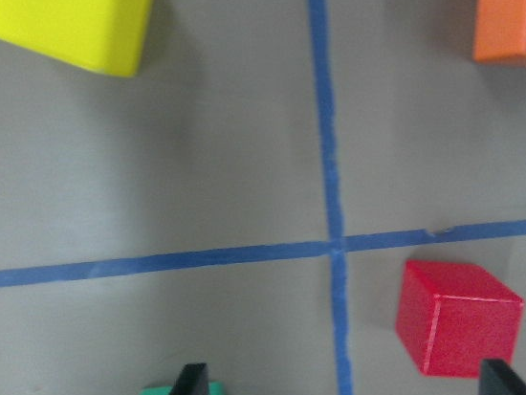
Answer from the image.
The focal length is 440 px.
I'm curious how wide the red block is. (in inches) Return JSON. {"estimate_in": 2.9}
